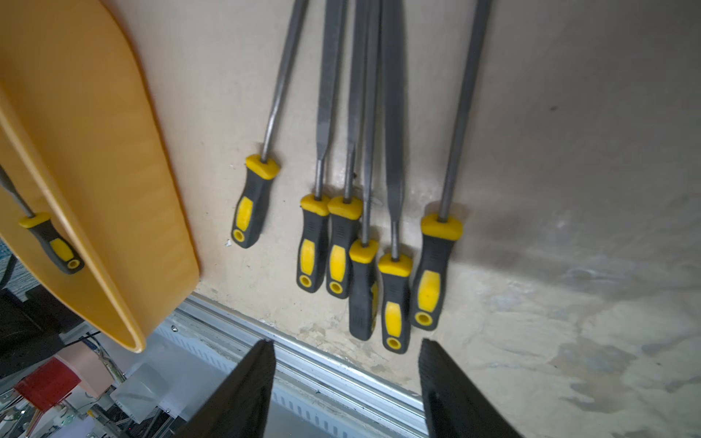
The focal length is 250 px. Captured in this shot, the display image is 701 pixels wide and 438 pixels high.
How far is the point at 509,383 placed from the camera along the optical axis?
0.139 metres

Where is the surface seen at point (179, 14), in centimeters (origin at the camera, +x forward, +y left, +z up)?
(11.9, 8.1, 9.2)

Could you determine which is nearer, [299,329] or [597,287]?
[597,287]

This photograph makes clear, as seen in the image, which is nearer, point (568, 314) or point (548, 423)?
point (568, 314)

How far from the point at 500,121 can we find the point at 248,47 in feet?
0.363

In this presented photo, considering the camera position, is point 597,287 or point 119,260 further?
point 119,260

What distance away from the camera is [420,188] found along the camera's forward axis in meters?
0.109

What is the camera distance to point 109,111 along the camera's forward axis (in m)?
0.133

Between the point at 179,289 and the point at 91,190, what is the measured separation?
101 mm

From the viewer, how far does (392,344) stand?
14.3 centimetres

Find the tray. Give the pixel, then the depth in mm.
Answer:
(95, 152), 129 mm

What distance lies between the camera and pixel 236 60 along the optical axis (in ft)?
0.387

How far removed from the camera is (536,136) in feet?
0.276

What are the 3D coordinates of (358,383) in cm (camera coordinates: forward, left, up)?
(21.1, -1.0, -13.3)

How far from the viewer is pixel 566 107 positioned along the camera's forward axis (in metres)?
0.078

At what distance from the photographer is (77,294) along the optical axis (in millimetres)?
229

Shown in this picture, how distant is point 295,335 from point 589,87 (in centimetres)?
22.6

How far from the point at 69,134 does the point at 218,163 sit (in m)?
0.064
